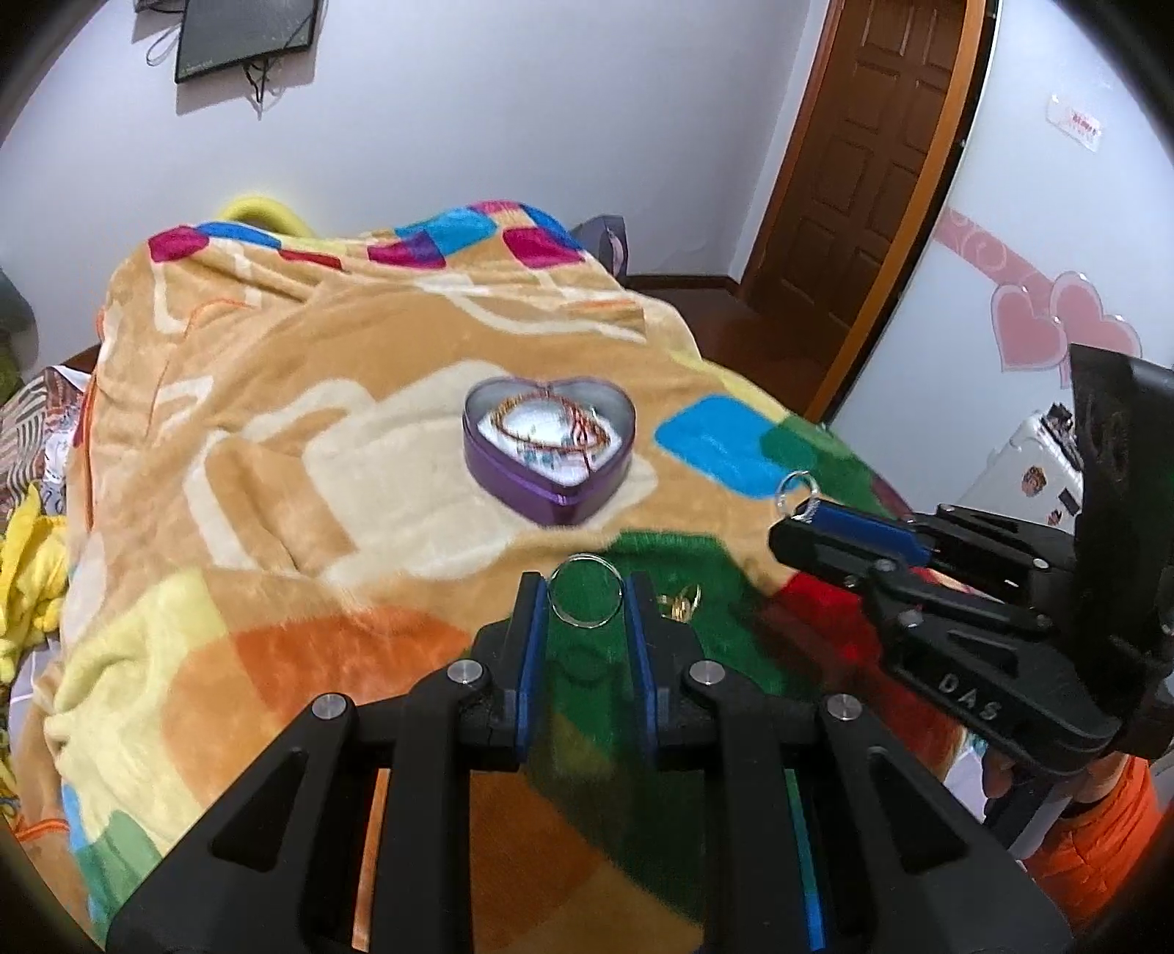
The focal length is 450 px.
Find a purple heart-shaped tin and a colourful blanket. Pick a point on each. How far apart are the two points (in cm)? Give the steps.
Purple heart-shaped tin: at (514, 478), depth ≈ 22.6 cm
Colourful blanket: at (294, 441), depth ≈ 23.5 cm
Difference across the image ≈ 14.5 cm
Depth difference = 23.5 - 22.6 = 0.9 cm
Distance = sqrt(difference across the image^2 + depth difference^2) = sqrt(14.5^2 + 0.9^2) = 14.5 cm
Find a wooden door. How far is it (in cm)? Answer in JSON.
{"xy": [866, 184], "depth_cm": 125.4}
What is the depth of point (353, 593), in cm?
17.5
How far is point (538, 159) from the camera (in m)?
1.21
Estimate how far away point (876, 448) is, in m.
1.09
